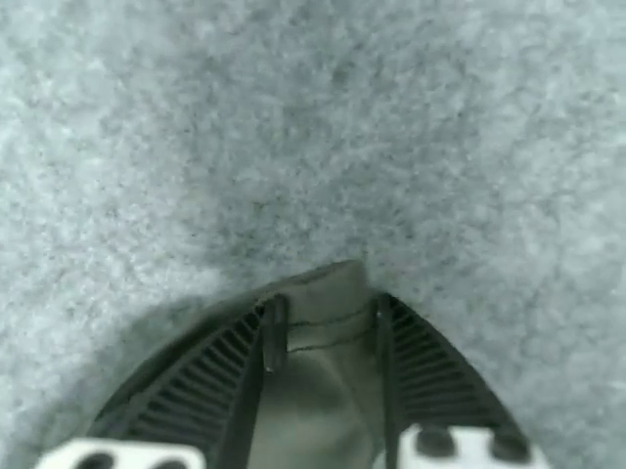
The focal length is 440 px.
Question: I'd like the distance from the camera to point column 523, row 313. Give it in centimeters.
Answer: 12.5 centimetres

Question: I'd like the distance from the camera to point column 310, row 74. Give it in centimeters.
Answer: 11.1 centimetres

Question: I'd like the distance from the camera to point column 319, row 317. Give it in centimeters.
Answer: 12.1 centimetres

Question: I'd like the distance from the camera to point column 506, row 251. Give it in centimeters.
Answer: 12.1 centimetres

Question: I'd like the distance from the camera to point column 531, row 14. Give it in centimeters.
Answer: 10.5 centimetres

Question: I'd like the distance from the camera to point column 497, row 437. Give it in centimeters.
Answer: 7.6 centimetres

